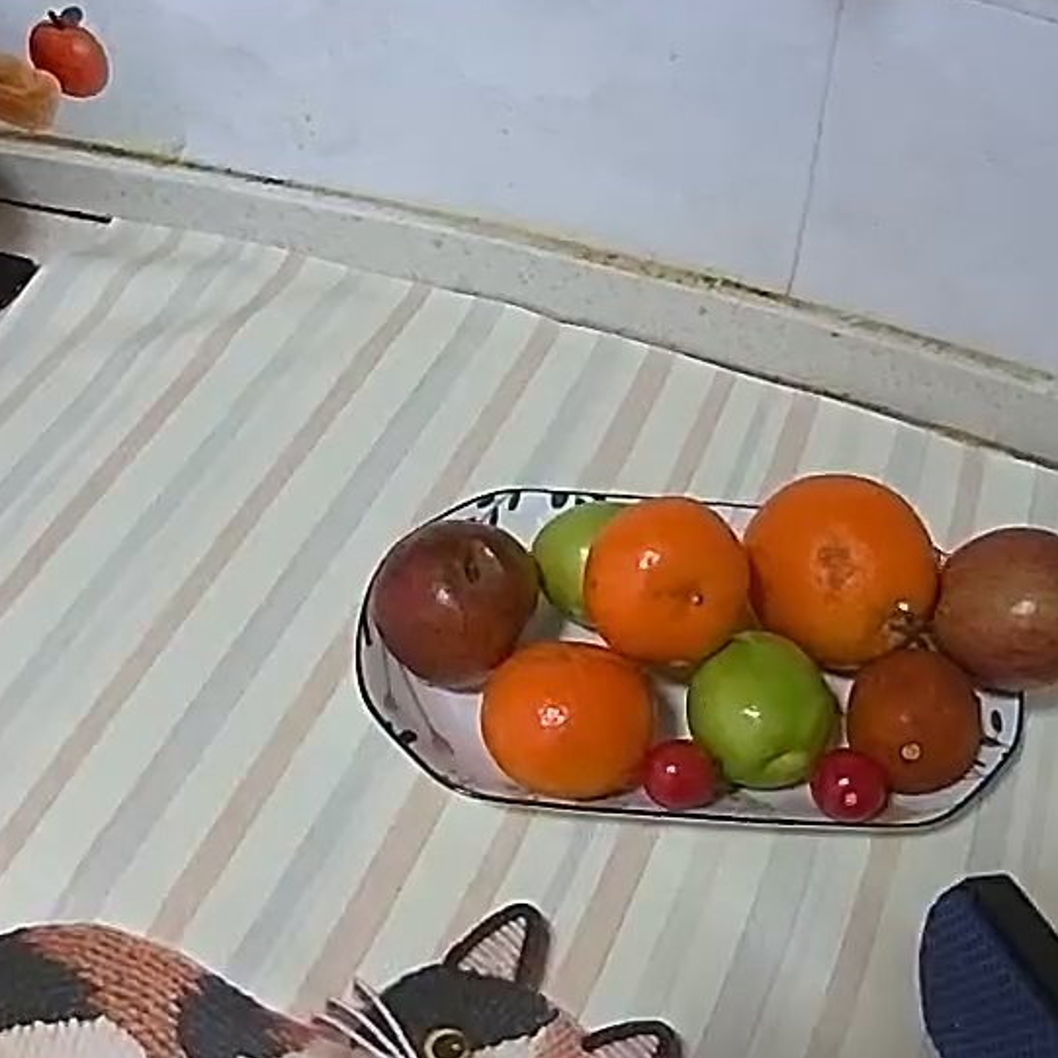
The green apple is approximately 0.051 metres in width.
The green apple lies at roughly 0.417 metres from the camera.
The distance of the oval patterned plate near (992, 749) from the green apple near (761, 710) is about 0.106 metres.
